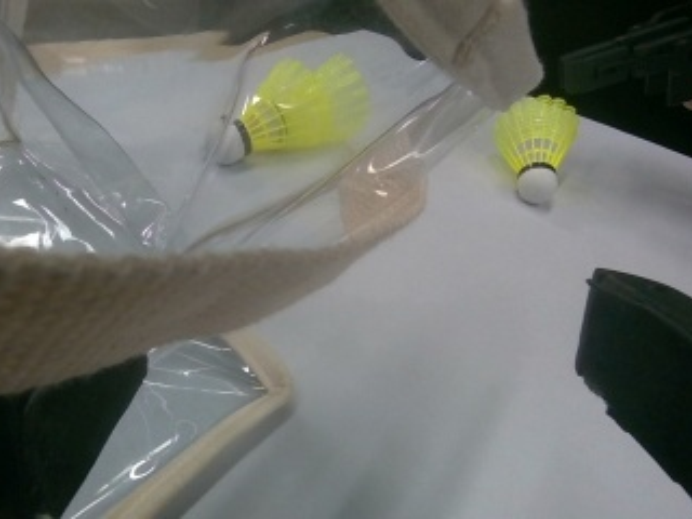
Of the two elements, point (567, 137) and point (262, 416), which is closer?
point (262, 416)

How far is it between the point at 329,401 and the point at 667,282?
0.820ft

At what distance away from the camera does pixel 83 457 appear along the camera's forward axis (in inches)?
2.61

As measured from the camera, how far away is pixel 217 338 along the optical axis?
18.3cm

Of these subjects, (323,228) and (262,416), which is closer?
(262,416)

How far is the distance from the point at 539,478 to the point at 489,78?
0.157 meters

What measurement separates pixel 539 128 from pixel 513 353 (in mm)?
208

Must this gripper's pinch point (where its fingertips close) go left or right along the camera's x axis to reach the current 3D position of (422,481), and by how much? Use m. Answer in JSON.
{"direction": "right", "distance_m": 0.024}

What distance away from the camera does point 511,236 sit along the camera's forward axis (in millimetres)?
310

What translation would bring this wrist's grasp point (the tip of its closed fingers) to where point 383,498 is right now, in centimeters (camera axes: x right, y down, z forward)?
(1.0, 7.3, 4.3)

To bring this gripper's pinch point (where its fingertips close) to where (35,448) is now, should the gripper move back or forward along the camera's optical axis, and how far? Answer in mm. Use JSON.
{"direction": "back", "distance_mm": 57}

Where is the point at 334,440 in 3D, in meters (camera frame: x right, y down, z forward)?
(-0.005, 0.065, 0.168)

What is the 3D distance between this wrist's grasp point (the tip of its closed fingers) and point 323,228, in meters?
0.159

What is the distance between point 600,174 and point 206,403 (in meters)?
0.405

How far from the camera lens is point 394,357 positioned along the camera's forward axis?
205 millimetres

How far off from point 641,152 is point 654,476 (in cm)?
41.7

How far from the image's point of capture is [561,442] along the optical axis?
19.2cm

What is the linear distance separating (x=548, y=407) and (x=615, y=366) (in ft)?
0.451

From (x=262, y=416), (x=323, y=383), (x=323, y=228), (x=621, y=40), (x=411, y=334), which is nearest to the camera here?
(x=262, y=416)

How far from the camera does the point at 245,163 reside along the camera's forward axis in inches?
12.09

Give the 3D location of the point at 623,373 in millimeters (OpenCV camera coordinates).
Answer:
(45, 19, 80)

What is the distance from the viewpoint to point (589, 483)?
0.180 m

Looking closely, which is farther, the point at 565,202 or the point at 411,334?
the point at 565,202

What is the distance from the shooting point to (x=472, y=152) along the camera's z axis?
0.405m

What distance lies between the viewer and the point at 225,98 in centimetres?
38.8

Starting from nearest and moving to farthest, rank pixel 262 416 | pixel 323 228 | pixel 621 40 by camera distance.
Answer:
pixel 262 416 < pixel 323 228 < pixel 621 40

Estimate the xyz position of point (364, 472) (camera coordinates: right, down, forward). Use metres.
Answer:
(0.006, 0.073, 0.161)
